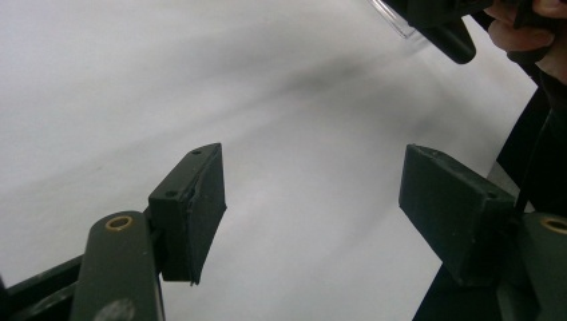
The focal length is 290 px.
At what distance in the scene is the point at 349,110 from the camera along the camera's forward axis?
0.255 meters

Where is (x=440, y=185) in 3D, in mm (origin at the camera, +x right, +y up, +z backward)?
(45, -7, -84)

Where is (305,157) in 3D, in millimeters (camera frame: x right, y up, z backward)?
(16, 3, -212)

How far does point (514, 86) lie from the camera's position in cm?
42.9

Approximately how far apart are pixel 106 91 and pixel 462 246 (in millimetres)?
191

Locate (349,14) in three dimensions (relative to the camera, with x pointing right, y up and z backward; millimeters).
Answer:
(75, 166, -326)

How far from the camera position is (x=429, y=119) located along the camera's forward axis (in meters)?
0.302

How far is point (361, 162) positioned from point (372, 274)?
0.085 metres

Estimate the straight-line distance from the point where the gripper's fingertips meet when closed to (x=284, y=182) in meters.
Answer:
0.082

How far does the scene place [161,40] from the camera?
0.204 metres

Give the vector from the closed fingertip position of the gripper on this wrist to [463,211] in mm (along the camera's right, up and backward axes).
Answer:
(37, -6, 38)

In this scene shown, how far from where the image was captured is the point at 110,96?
0.560ft

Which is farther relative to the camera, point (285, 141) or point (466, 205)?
point (285, 141)

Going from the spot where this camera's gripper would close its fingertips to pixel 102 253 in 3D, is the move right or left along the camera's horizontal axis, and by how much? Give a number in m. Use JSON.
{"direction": "left", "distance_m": 0.044}

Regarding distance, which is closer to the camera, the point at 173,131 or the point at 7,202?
the point at 7,202

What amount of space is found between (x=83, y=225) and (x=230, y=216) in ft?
0.237

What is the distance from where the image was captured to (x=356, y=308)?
0.583 feet

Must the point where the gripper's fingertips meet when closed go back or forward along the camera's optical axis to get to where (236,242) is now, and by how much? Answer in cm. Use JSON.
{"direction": "forward", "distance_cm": 5.1}

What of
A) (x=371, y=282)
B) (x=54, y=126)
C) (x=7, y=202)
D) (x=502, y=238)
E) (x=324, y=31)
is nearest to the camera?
(x=502, y=238)

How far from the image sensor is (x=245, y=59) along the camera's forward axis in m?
0.229

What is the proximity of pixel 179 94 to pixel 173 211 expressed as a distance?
14.5 cm

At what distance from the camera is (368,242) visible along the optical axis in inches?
7.98

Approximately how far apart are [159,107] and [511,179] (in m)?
1.517

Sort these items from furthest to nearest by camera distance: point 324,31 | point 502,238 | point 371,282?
point 324,31
point 371,282
point 502,238

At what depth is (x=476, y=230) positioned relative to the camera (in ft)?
0.234

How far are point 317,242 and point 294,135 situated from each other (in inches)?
3.09
